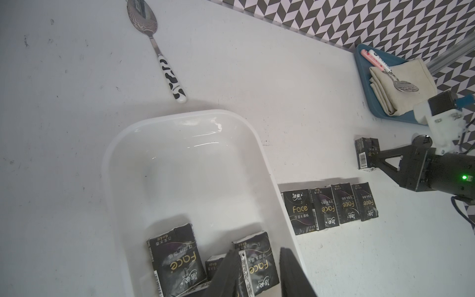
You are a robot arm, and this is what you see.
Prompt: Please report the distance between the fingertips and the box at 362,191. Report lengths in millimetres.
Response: 317

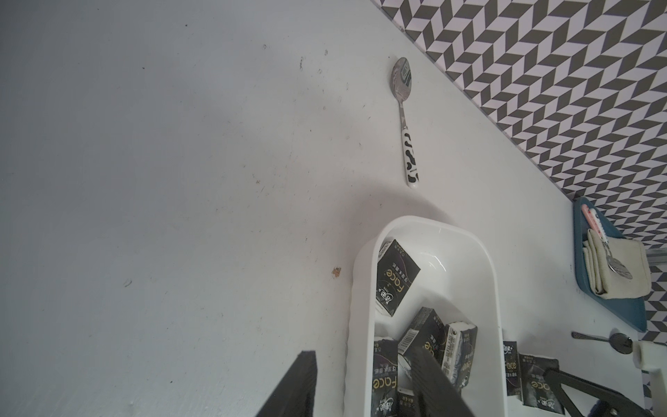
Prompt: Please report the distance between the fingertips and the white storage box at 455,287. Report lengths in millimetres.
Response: 258

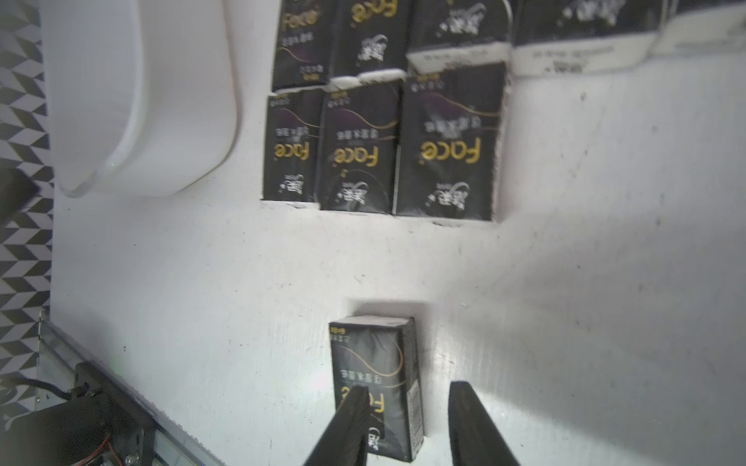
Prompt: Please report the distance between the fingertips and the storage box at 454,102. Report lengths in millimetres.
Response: 108

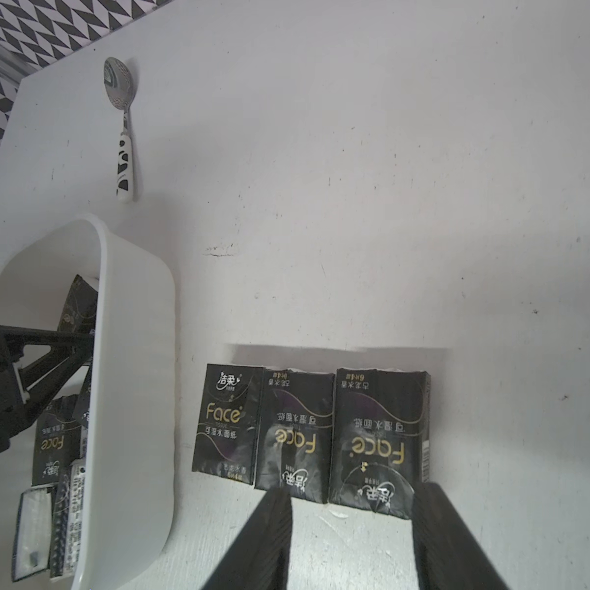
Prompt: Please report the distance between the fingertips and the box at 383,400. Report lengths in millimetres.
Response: 68

